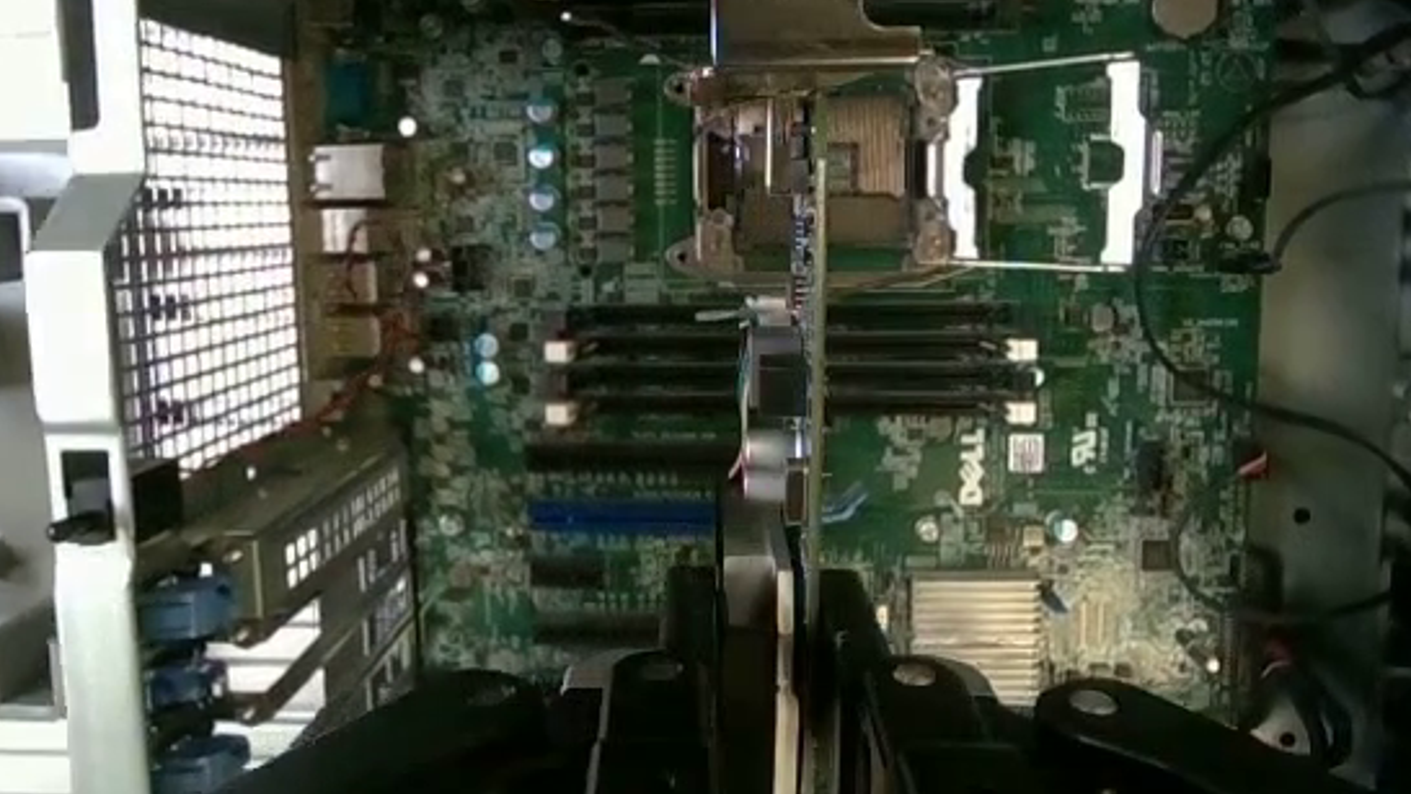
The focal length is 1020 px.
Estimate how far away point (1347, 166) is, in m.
0.33
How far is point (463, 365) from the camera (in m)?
0.35
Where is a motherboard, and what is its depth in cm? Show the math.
Location: (541, 236)
Opposite edges: (305, 259), (1131, 291)
Apparent size = √((1131 - 305)² + (291 - 259)²) = 827 px
Physical size ≈ 26.5 cm
Depth = focal length · physical size / apparent size = 1020 · 26.5 / 827 = 32.7 cm
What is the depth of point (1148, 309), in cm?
32.8
